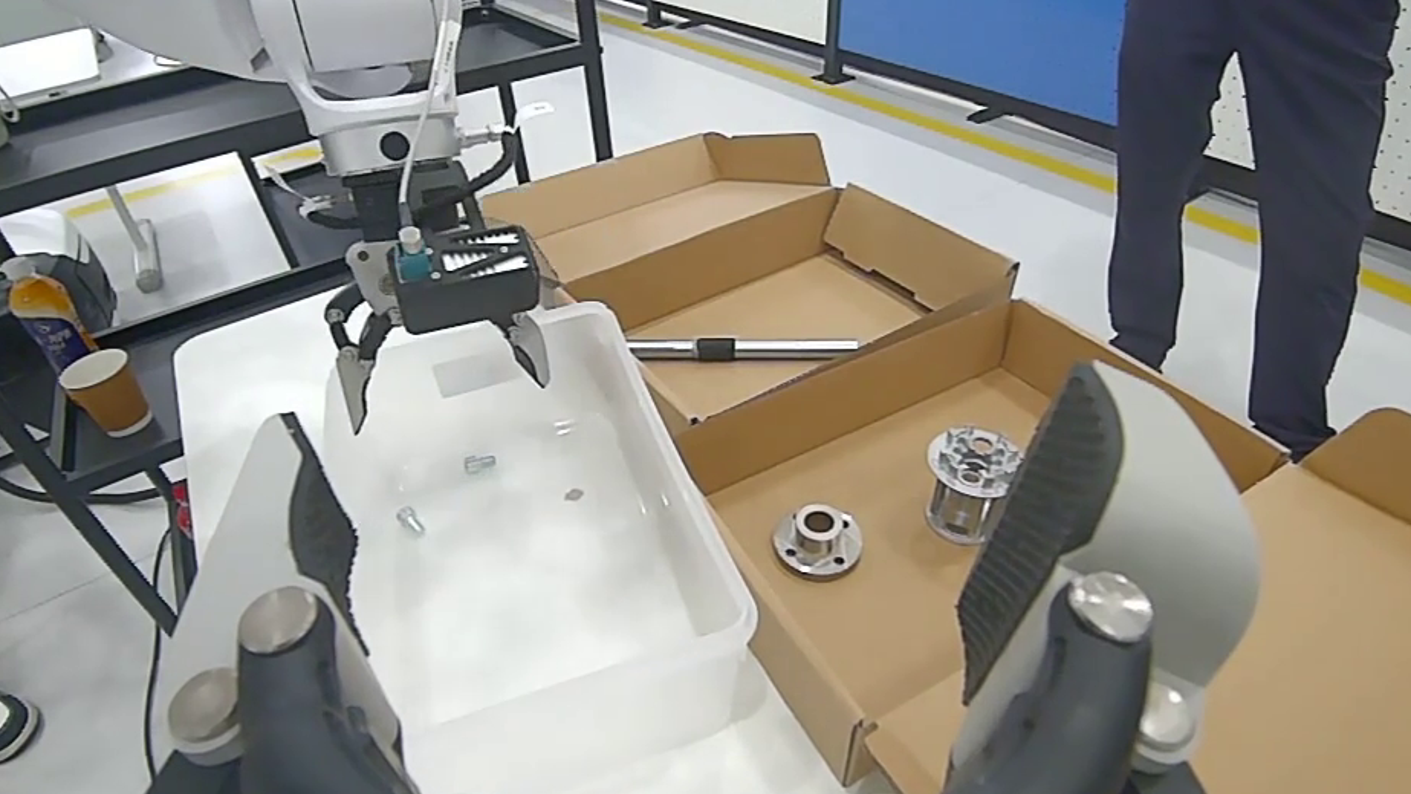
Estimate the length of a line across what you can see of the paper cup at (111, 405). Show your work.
Actual span: about 11.0 cm
Edge pixels: (86, 355), (126, 434)
Apparent span = sqrt((126 - 86)^2 + (434 - 355)^2) = 89 px
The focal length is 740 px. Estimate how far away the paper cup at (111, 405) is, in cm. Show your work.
Depth = focal length * actual span / apparent span = 740 * 11.0 / 89 = 91.5 cm
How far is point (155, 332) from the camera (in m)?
1.050
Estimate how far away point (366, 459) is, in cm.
51.7
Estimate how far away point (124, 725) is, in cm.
96.9
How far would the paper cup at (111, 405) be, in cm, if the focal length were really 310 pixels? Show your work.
Depth = focal length * actual span / apparent span = 310 * 11.0 / 89 = 38.3 cm
